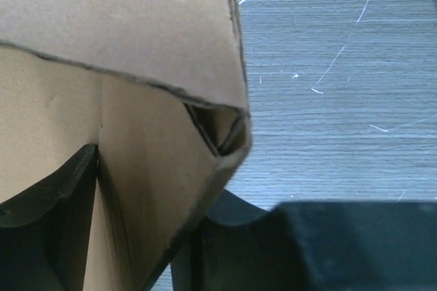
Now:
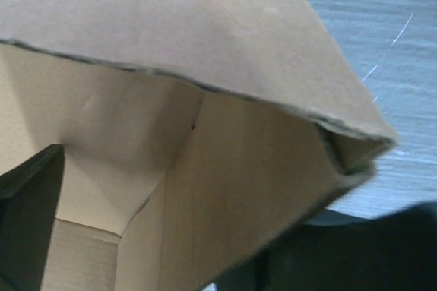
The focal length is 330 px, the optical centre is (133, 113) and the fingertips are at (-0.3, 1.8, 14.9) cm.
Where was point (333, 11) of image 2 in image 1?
out of view
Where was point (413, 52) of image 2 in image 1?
[378, 29]
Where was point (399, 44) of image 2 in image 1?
[363, 23]
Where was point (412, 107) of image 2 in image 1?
[387, 83]
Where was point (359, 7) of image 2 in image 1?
out of view
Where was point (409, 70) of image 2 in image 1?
[377, 46]
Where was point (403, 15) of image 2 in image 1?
out of view
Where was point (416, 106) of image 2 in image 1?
[391, 81]
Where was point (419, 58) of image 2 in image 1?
[385, 34]
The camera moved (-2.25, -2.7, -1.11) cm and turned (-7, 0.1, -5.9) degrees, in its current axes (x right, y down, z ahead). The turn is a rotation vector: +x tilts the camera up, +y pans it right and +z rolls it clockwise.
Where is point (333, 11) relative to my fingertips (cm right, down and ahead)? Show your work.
Same point in image 1: out of view, so can't triangulate
Depth by eye ≈ 25.6 cm
Right of the camera ≈ 15.7 cm
Down from the camera ≈ -8.0 cm
Offset = (right, down, depth) - fingertips = (15.7, -8.0, 25.6) - (-0.3, 1.8, 14.9) = (16.0, -9.8, 10.7) cm
Would the fingertips close on that exact spot? no
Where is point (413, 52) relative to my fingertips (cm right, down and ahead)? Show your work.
Same point in image 1: (378, 29)
Lens distortion: small
Corrected for the turn = (378, 29) rotated by (7, -0.1, 5.9) degrees = (395, 12)
Parallax in y = 12 - 52 = -40 px
Pixels from centre = 12 - 113 = -101 px
Depth = (focal length × move down - pixels from centre × move ahead) / parallax = (330 × (-2.7) - (-101) × (-1.11)) / (-40) = (-891 - 112.11) / (-40) = -1003.11 / (-40) = 25.1 cm
Right of the camera ≈ 21.6 cm
Down from the camera ≈ -4.7 cm
Offset = (right, down, depth) - fingertips = (21.6, -4.7, 25.1) - (-0.3, 1.8, 14.9) = (21.9, -6.5, 10.2) cm
Would the fingertips close on that exact spot? no
